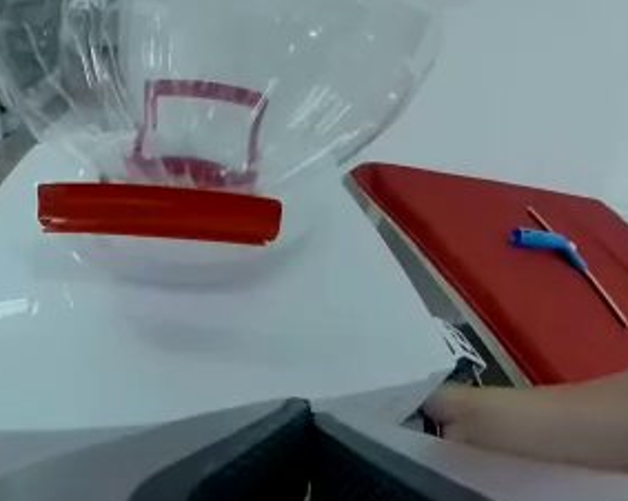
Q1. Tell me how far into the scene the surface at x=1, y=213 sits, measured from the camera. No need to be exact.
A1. It's 16 centimeters away.

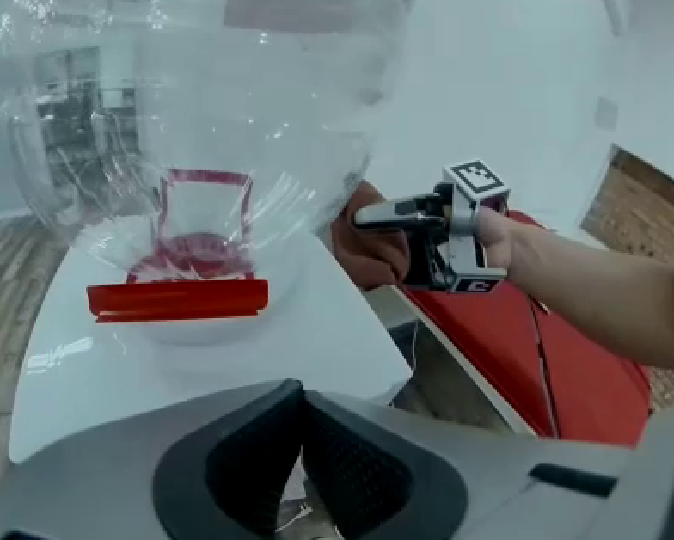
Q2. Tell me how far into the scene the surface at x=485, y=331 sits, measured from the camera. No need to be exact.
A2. It's 42 centimeters away.

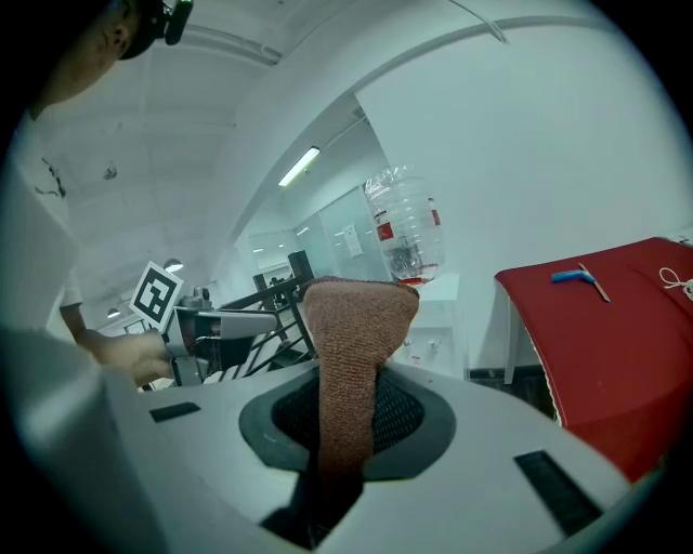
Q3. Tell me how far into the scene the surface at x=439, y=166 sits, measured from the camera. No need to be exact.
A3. It's 69 centimeters away.

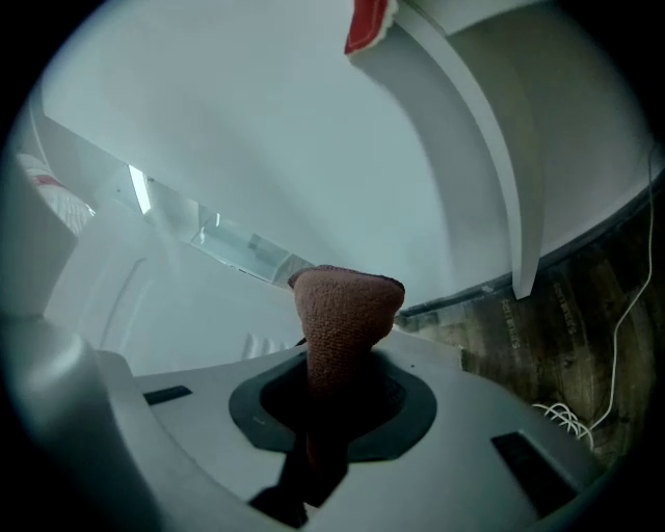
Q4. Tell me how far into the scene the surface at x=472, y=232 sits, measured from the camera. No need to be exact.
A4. It's 27 centimeters away.

